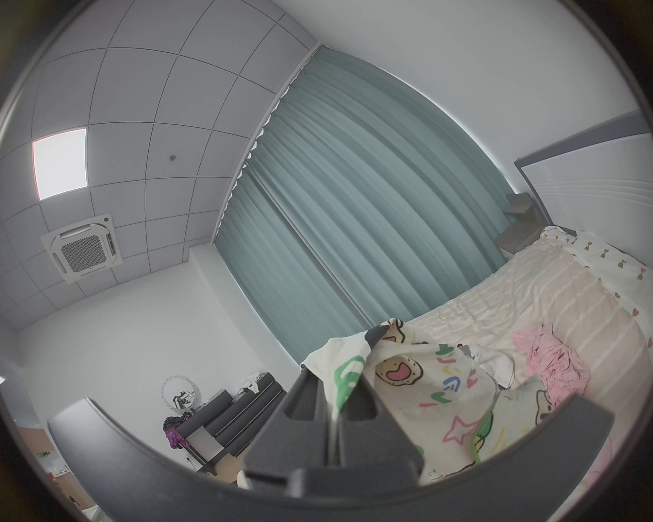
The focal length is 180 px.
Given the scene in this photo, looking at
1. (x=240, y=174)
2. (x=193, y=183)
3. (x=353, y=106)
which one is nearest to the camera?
(x=353, y=106)

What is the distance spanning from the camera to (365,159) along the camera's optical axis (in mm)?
1317

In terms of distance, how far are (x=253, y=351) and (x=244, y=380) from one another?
45.8cm

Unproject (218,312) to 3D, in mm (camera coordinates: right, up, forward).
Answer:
(-1720, -832, 2499)

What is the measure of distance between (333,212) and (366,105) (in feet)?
3.298

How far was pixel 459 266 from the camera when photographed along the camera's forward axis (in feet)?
3.846

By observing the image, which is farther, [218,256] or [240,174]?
[218,256]

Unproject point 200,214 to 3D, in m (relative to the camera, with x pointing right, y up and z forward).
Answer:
(-1.847, 0.685, 2.215)

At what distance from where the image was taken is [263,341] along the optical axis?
252.1 centimetres

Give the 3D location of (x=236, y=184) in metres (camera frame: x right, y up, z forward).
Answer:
(-1.250, 1.080, 2.188)

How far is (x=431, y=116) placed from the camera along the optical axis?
0.967 meters

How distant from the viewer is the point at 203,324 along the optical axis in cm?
229.6

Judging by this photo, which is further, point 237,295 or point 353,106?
point 237,295

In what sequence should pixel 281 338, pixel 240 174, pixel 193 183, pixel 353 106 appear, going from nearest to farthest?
pixel 353 106 < pixel 193 183 < pixel 240 174 < pixel 281 338

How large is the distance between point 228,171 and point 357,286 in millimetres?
2153

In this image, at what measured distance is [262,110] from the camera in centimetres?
154.3

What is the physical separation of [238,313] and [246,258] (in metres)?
0.890

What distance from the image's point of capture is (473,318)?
0.709 m

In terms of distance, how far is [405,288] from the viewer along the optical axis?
1.441 m

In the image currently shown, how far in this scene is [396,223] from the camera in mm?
1344

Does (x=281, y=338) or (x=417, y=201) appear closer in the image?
(x=417, y=201)

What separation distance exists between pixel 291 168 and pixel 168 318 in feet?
9.065

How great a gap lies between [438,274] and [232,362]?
9.400 ft
